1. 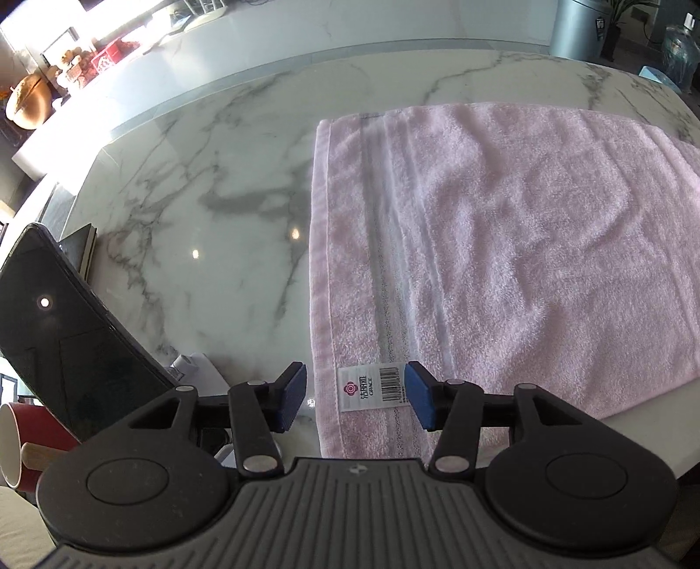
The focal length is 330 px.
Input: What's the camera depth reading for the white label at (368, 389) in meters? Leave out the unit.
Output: 0.207
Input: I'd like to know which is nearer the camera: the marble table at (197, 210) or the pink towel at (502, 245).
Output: pink towel
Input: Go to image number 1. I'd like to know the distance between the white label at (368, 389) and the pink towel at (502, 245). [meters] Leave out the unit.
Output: 0.145
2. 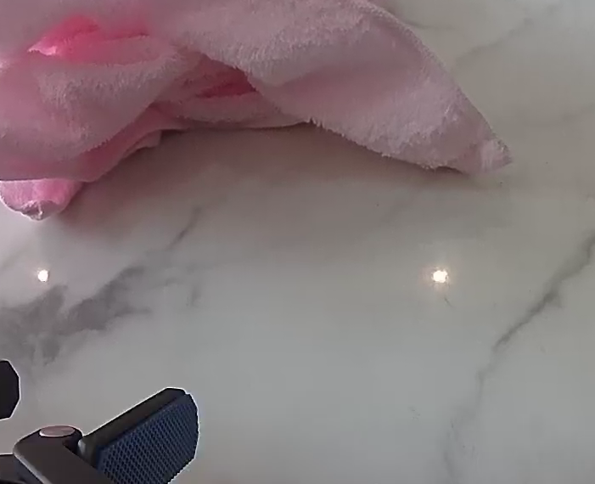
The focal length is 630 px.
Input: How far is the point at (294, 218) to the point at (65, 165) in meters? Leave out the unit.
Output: 0.099
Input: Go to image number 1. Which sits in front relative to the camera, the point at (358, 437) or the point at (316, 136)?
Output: point at (358, 437)
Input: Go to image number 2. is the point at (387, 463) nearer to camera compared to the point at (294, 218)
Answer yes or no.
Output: yes
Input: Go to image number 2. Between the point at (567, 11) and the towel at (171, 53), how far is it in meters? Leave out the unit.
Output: 0.212
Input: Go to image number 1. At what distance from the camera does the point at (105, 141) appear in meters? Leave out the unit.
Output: 1.166
